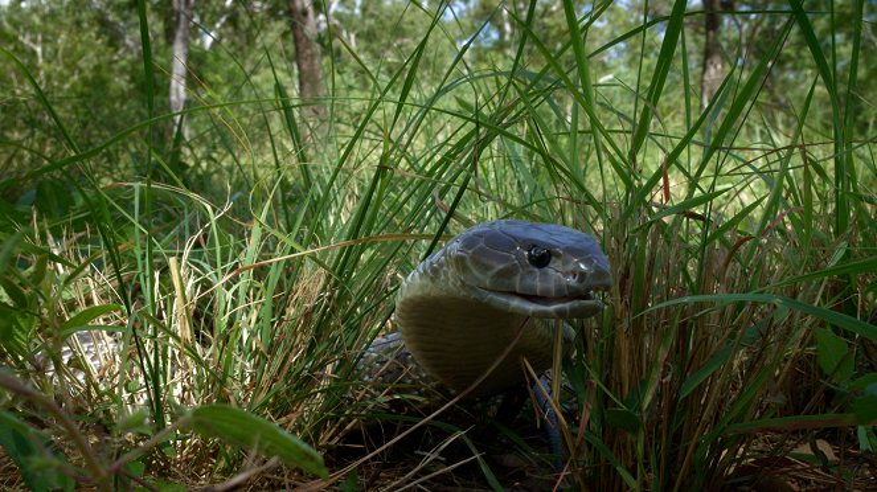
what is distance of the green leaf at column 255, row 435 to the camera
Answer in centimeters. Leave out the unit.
24.9
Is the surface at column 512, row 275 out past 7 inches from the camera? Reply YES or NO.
YES.
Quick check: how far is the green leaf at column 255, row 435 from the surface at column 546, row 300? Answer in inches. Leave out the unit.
4.4
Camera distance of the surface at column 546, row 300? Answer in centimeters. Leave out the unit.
34.0
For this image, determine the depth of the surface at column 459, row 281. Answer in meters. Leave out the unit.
0.353
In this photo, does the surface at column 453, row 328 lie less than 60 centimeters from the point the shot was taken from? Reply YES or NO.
YES.
